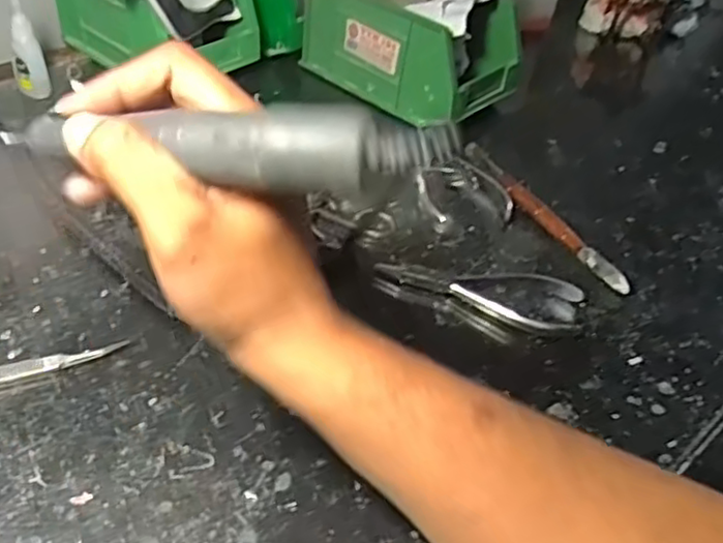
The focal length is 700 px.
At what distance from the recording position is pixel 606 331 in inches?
17.57

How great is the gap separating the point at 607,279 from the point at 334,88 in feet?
0.996

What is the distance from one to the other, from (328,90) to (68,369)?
0.379 m

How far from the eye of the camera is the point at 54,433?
0.335 metres

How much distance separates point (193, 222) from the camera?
23.7 cm

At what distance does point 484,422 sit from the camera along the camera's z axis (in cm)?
26.7

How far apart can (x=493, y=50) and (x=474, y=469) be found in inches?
18.10

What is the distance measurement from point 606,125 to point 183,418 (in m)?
0.634

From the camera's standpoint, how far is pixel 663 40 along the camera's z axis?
2.740ft

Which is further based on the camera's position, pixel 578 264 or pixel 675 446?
pixel 578 264

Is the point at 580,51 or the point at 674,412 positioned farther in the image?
the point at 580,51

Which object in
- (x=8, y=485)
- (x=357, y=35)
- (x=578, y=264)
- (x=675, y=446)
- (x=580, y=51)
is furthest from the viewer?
(x=580, y=51)

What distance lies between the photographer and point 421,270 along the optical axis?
451 millimetres

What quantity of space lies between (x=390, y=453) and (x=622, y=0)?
0.633 meters

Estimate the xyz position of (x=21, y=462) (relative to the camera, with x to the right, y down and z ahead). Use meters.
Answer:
(-0.163, 0.092, 0.320)

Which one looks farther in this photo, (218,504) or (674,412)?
(674,412)

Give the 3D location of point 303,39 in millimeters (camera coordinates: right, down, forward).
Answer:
(-54, -212, 649)

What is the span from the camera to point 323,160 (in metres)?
0.218

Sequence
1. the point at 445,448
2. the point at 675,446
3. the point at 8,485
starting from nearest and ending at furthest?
1. the point at 445,448
2. the point at 8,485
3. the point at 675,446

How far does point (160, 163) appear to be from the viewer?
23.4 centimetres

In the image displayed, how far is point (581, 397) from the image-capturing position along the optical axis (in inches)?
15.78

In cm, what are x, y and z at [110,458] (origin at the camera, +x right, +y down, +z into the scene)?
(-12.2, 9.1, 33.0)

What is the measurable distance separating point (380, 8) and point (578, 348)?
321 mm
